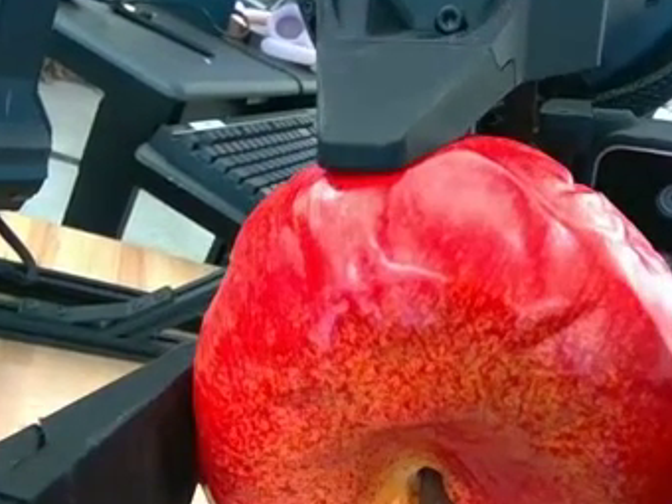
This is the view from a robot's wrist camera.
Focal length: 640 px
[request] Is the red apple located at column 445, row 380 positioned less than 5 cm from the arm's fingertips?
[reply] Yep
